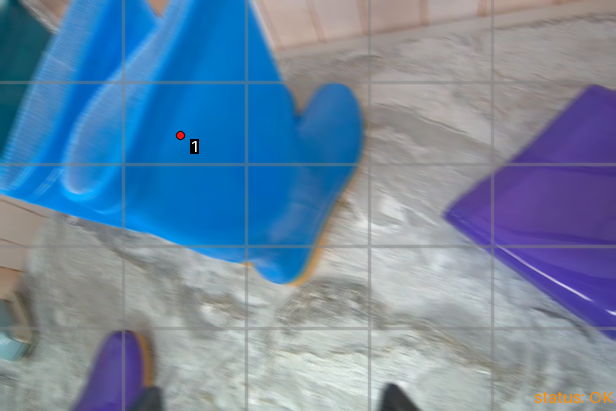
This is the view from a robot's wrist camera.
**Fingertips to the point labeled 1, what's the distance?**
125 mm

